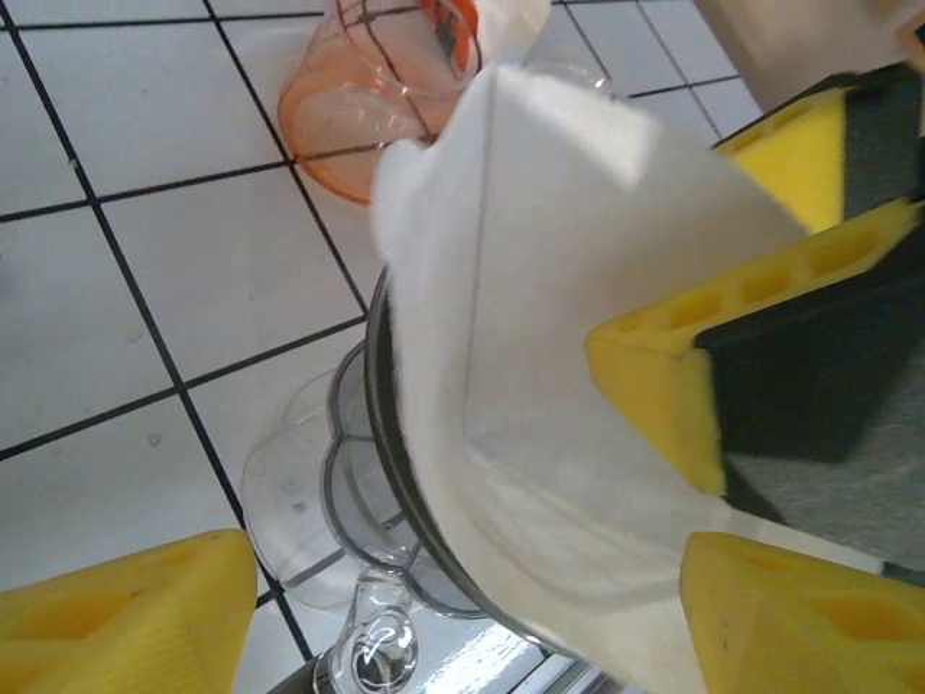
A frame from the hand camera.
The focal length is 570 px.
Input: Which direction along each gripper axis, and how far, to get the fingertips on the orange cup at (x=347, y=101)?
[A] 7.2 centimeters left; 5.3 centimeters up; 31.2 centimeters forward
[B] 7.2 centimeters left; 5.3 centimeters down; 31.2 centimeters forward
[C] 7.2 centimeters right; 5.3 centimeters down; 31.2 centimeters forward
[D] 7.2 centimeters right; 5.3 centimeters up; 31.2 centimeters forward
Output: A
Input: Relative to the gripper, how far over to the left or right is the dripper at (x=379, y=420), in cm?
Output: 1.6 centimeters left
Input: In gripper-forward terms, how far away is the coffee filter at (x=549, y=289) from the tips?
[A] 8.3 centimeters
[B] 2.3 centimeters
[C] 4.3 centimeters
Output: C
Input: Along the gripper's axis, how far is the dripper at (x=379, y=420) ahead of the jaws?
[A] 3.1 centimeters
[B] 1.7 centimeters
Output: B
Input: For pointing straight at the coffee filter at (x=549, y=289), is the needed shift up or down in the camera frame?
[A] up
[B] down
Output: A
